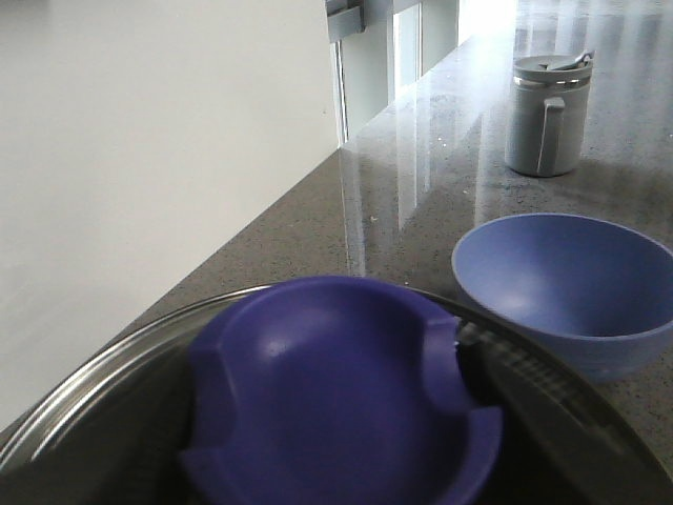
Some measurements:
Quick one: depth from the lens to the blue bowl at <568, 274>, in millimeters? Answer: around 427 millimeters
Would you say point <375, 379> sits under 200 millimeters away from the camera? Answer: yes
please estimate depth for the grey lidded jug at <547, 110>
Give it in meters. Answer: around 0.573 meters
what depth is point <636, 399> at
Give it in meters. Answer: around 0.335 meters
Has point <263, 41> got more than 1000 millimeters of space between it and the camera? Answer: no
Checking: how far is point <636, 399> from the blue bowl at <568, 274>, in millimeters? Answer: around 117 millimeters
